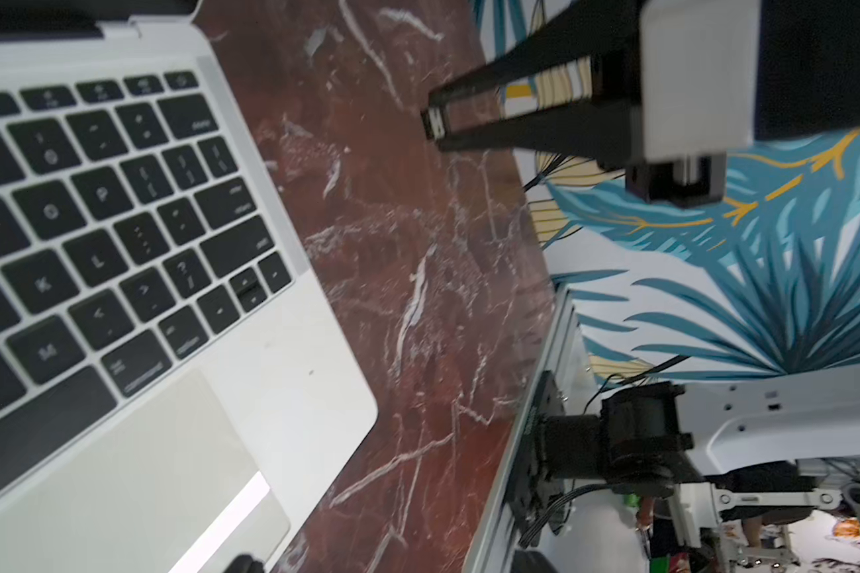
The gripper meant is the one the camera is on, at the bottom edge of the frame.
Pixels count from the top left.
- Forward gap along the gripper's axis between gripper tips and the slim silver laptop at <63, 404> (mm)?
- Around 55 millimeters.
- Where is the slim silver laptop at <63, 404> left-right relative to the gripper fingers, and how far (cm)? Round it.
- Left by 11 centimeters.
